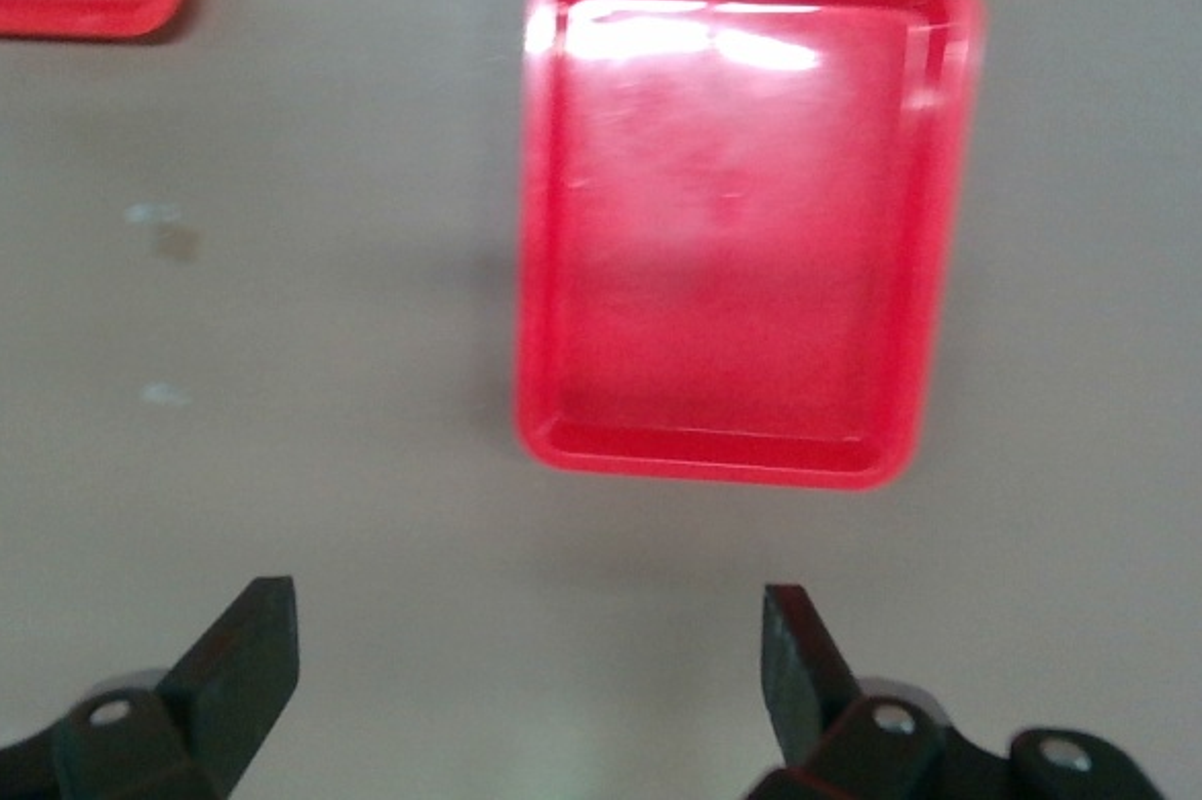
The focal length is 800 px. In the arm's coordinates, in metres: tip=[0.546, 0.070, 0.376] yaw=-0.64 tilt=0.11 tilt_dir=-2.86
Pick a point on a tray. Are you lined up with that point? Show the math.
Tray: at (745, 117)
Spot straight below the gripper: (604, 286)
Error right in the picture: about 0.090 m
Error up in the picture: about 0.110 m
Picture right, in the arm's axes = (cos(yaw), sin(yaw)) = (cos(-0.64), sin(-0.64)) = (0.802, -0.597)
Picture up, in the arm's axes = (-sin(yaw), cos(yaw)) = (0.597, 0.802)
Move = error right * picture right + error up * picture up = 0.090 * (0.802, -0.597) + 0.110 * (0.597, 0.802) = (0.138, 0.034) m
Target = tip + move = (0.546, 0.070) + (0.138, 0.034) = (0.684, 0.104) m
Length of the move = sqrt(0.138^2 + 0.034^2) = 0.142 m
Lined up (within 0.02 m)? 0.142 >= 0.02, so no
